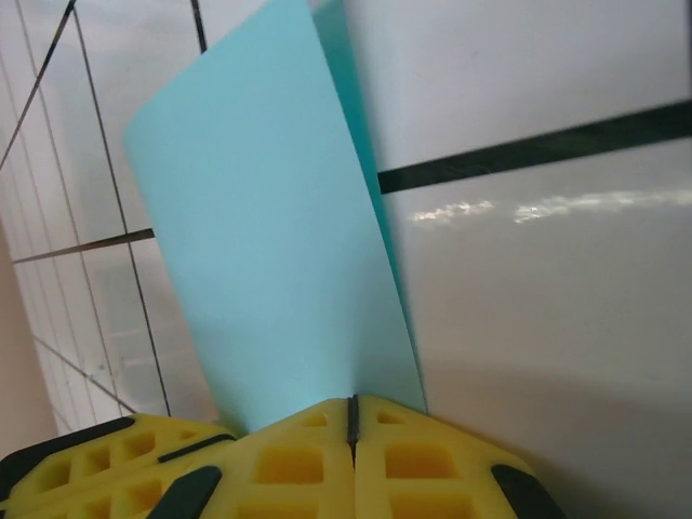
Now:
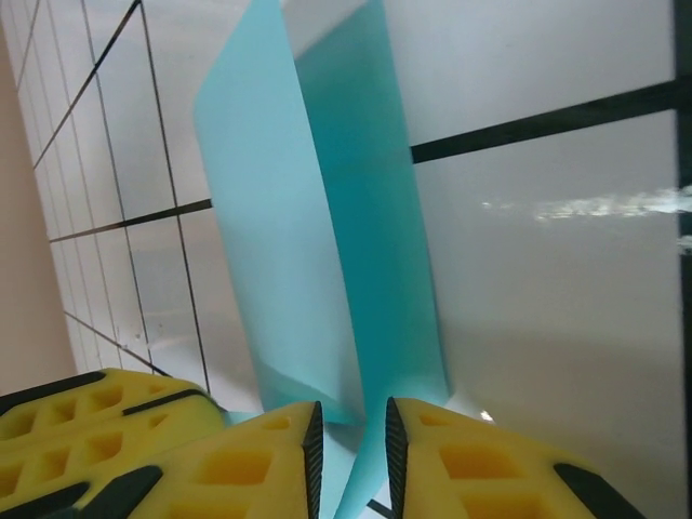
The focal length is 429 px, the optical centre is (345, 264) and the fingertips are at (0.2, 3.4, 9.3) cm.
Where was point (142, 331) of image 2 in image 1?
[104, 360]
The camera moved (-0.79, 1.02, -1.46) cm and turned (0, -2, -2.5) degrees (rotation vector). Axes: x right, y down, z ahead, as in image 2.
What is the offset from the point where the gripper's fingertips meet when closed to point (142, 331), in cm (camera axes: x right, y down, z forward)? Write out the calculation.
In image 1: (104, 360)
Lens distortion: small
With the camera's turn undone = (104, 360) rotated by (0, 2, 2.5) degrees = (119, 348)
Shift in x = 119 − 142 = -23 px
Pixels from centre = 119 − 345 = -226 px
Depth = (focal length × move right − pixels from centre × move ahead) ÷ shift = (429 × (-0.79) − (-226) × (-1.46)) ÷ (-23) = (-338.91 − 329.96) ÷ (-23) = -668.87 ÷ (-23) = 29.1 cm
Right of the camera = (x − centre x) × depth ÷ focal length = (142 − 345) × 29.1 ÷ 429 = -13.8 cm
Down from the camera = (y − centre y) × depth ÷ focal length = (331 − 264) × 29.1 ÷ 429 = 4.5 cm
From the fingertips = (right, down, depth) − fingertips = (-13.8, 4.5, 29.1) − (0.2, 3.4, 9.3) = (-14.0, 1.1, 19.8) cm
Would the fingertips close on that exact spot? no
